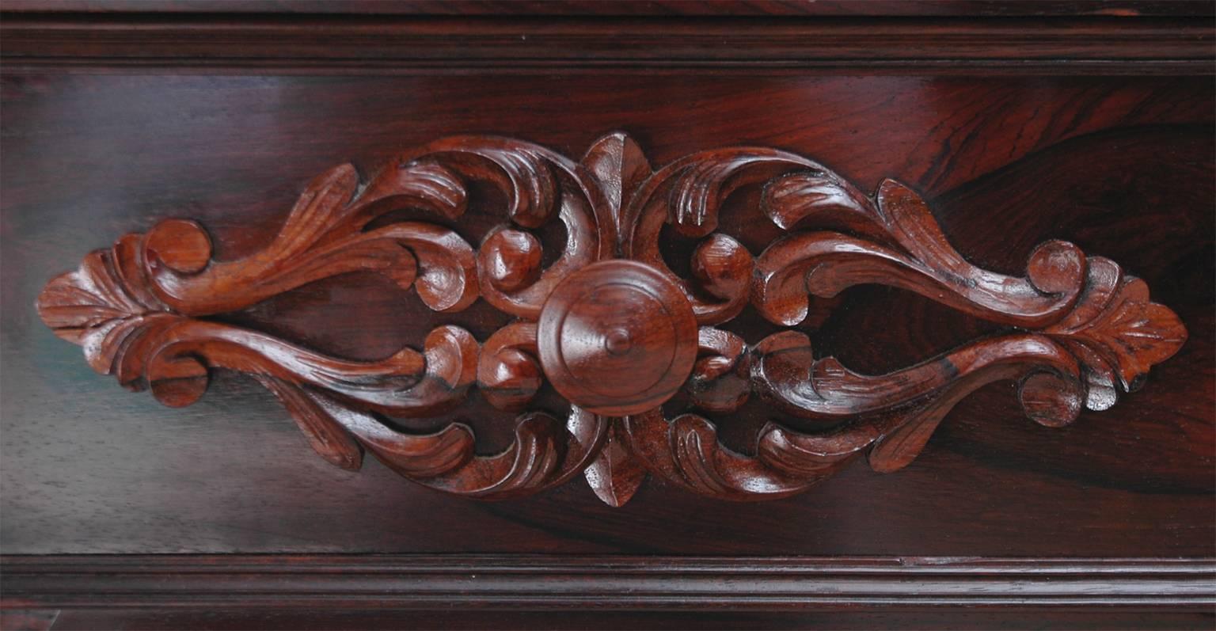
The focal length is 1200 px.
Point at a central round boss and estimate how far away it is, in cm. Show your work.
Position in the image: (617, 337)
Endpoints: (537, 338), (696, 337)
Size in pixels = sqrt((696 - 537)^2 + (338 - 337)^2) = 159 px
Physical size: about 4.9 cm
Depth = focal length * physical size / size in pixels = 1200 * 4.9 / 159 = 37.0 cm
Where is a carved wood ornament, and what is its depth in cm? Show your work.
Position in the image: (608, 321)
Endpoints: (38, 304), (1179, 329)
Size in pixels = sqrt((1179 - 38)^2 + (329 - 304)^2) = 1141 px
Physical size: about 37.0 cm
Depth = focal length * physical size / size in pixels = 1200 * 37.0 / 1141 = 38.9 cm
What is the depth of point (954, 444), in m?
0.408
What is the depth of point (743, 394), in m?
0.395
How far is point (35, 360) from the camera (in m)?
0.404
